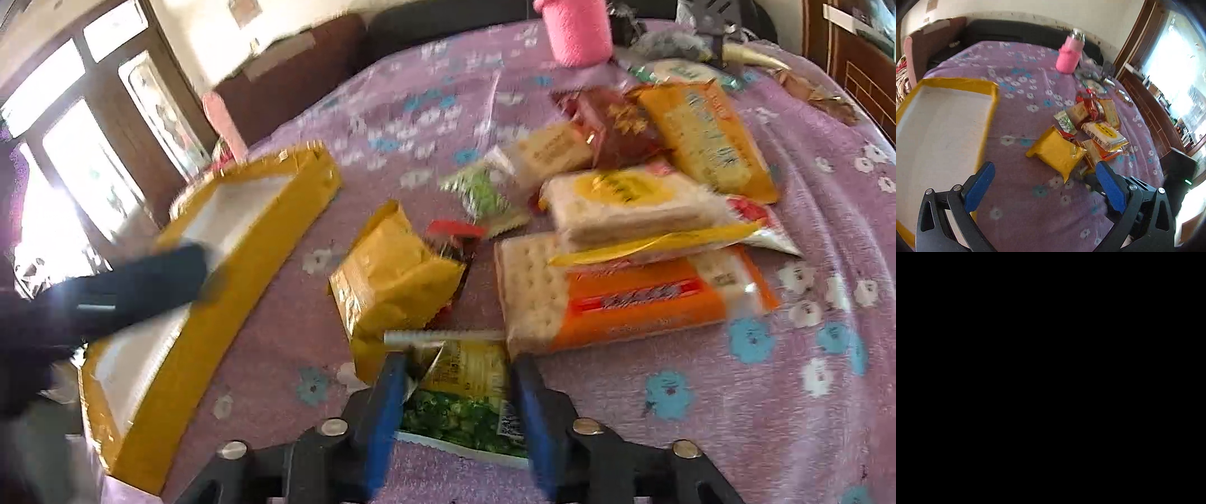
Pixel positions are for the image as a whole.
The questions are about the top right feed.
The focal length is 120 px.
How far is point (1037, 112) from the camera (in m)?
0.25
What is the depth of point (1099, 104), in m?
0.27
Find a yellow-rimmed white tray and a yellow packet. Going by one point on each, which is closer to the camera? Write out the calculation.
Yellow-rimmed white tray: pixel (960, 81), depth ≈ 19.5 cm
Yellow packet: pixel (1056, 153), depth ≈ 17.4 cm
Comparison: 17.4 < 19.5
Closer: yellow packet
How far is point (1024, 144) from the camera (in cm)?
19.9
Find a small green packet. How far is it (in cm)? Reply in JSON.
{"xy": [1065, 121], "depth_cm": 23.2}
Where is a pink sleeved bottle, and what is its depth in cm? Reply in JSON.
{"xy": [1070, 56], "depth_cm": 37.0}
